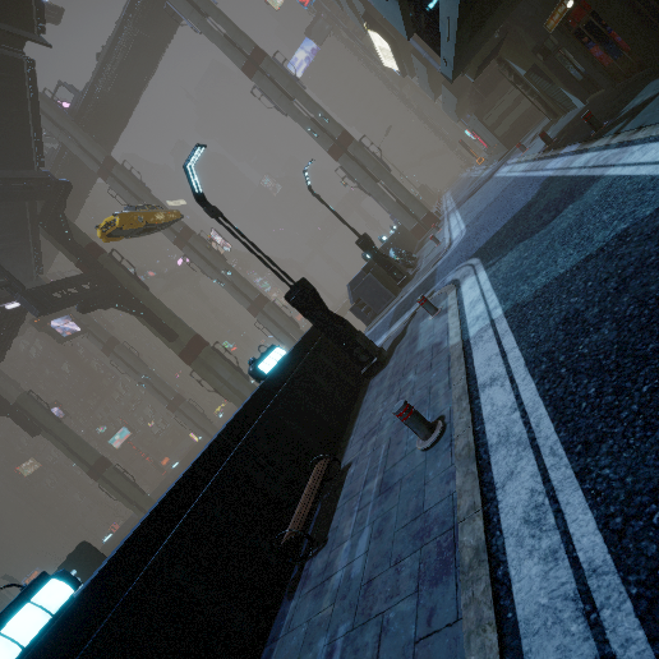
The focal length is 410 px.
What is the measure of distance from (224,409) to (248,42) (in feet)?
213

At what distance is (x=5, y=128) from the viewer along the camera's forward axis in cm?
2294

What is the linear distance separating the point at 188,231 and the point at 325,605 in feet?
121

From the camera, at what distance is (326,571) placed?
499 cm

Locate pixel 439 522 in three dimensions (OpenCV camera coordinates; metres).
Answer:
(1.04, 1.80, 3.84)

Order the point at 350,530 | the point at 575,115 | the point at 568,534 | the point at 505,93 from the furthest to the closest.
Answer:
the point at 505,93 > the point at 575,115 > the point at 350,530 > the point at 568,534

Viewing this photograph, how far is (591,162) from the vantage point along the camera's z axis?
8385mm

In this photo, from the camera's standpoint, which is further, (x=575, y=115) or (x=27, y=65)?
(x=27, y=65)

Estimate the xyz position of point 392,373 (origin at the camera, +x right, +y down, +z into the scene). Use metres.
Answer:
(1.44, 0.97, 9.11)

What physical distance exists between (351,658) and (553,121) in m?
22.1

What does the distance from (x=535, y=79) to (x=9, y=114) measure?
27099mm

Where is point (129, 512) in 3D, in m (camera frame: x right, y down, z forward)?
(-38.49, 35.42, 83.30)

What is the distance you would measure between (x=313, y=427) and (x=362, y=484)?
2.32 meters

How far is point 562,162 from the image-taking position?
1071cm

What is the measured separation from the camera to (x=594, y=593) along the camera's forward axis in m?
2.24

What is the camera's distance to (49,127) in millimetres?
37036

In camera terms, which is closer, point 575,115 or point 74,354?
point 575,115

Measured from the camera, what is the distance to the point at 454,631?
2848 millimetres

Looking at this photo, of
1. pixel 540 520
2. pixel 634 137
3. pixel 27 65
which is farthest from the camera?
pixel 27 65

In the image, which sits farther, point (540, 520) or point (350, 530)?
point (350, 530)

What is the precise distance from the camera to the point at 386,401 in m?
7.97

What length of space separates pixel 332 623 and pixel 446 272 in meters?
10.5

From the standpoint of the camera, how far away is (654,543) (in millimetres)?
2152
